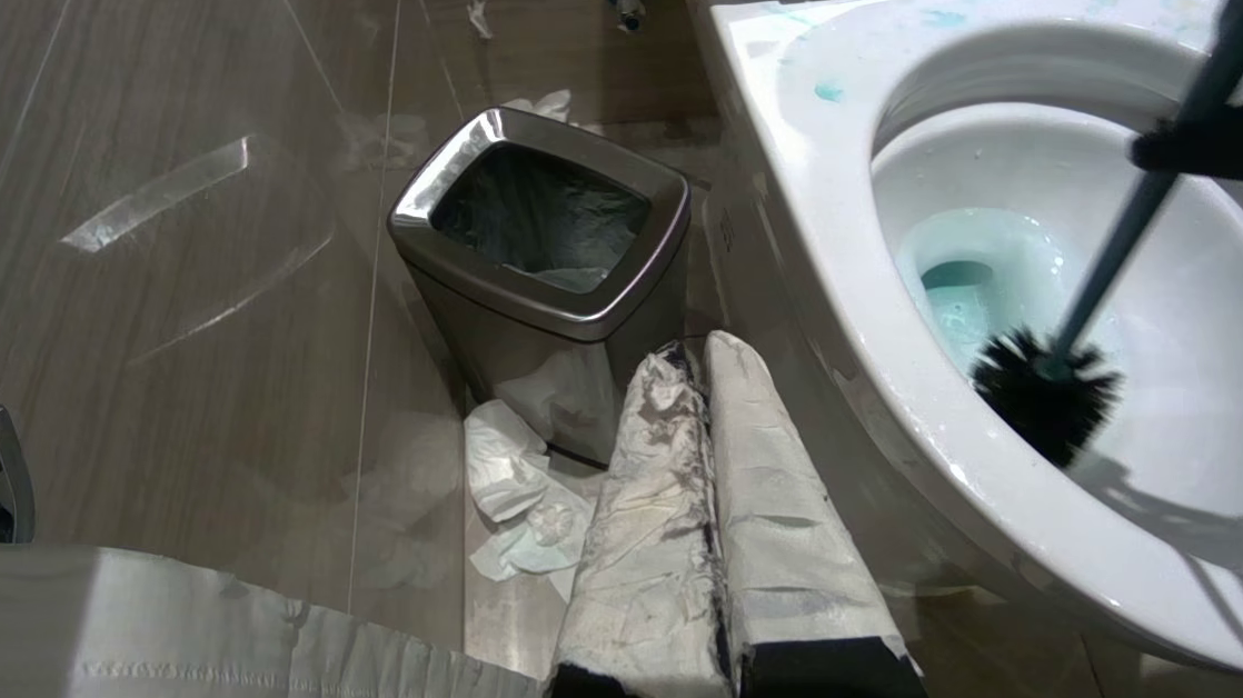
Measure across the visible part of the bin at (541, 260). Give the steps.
Real size ≈ 28.6 cm
Endpoints: (470, 387), (609, 142)
Size in the image = √((609 - 470)² + (387 - 142)²) = 282 px
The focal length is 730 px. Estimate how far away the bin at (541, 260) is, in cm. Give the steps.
Depth = focal length · real size / size in the image = 730 · 28.6 / 282 = 74.0 cm
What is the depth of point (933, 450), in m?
0.359
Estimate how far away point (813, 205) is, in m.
0.441
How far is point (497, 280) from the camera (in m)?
0.570
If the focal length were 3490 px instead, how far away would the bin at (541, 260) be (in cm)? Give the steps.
Depth = focal length · real size / size in the image = 3490 · 28.6 / 282 = 354.0 cm
